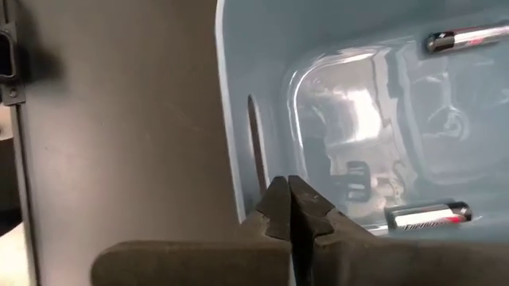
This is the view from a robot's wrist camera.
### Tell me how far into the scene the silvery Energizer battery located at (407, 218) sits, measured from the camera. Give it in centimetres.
19.0 centimetres from the camera.

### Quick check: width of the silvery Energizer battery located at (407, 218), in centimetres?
Close to 1.5 centimetres.

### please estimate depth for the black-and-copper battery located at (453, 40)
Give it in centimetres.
Approximately 18.6 centimetres.

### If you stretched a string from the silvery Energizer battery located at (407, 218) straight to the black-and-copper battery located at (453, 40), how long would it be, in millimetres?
The distance is about 135 millimetres.

